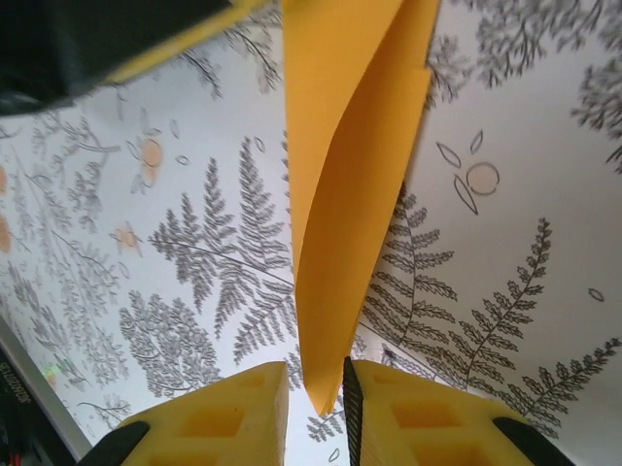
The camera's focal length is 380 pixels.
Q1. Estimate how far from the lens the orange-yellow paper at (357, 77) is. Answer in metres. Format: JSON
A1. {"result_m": 0.094}

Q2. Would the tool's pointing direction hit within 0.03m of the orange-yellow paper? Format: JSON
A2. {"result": false}

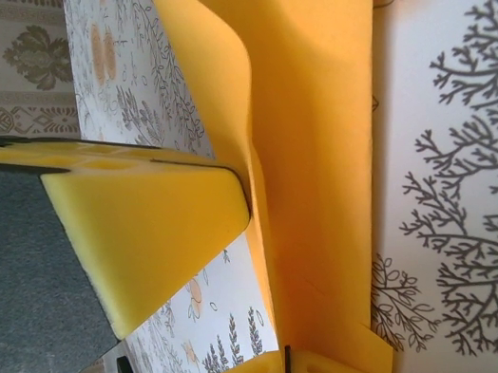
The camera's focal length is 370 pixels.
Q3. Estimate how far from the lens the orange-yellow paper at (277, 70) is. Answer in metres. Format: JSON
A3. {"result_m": 0.077}

